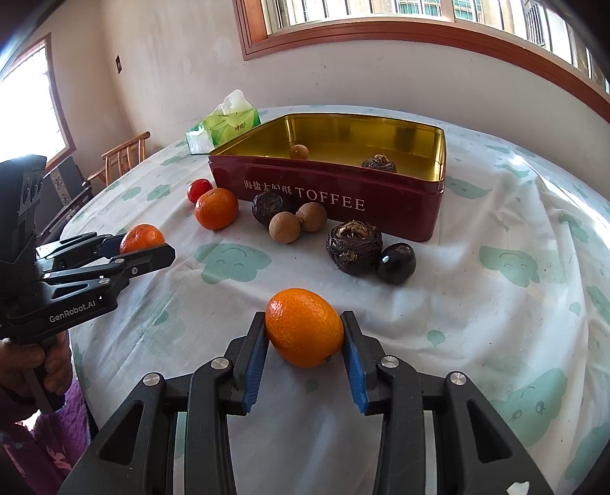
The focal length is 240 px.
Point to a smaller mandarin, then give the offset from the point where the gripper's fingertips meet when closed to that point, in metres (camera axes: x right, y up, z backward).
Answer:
(304, 332), offset (-0.001, 0.005, 0.034)

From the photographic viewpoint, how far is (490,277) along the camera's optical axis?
0.426ft

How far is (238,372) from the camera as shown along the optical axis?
7.1 centimetres

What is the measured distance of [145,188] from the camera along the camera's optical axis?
13.42 inches

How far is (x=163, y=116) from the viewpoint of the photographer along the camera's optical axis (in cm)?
129.5

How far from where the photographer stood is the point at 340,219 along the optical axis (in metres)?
0.192

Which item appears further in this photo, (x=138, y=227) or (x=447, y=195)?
(x=447, y=195)

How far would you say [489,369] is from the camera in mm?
89

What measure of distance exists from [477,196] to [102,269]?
33.6 cm

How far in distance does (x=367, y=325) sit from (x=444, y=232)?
0.357ft

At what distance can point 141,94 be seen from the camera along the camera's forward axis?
4.098 ft

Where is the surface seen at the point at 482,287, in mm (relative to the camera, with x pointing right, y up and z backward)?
(122, -20, -126)

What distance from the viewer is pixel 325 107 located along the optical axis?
1.757 feet

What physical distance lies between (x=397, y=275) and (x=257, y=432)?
117 millimetres

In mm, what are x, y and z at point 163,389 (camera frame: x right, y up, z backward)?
(-46, -43, -58)

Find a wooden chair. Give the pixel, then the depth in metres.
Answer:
(122, 156), 0.948 metres

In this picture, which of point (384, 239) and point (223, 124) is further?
point (223, 124)

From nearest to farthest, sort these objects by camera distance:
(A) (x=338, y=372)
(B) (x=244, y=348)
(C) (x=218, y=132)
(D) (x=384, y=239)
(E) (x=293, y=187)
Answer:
(B) (x=244, y=348) → (A) (x=338, y=372) → (D) (x=384, y=239) → (E) (x=293, y=187) → (C) (x=218, y=132)

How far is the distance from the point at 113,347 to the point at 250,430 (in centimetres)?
13.0
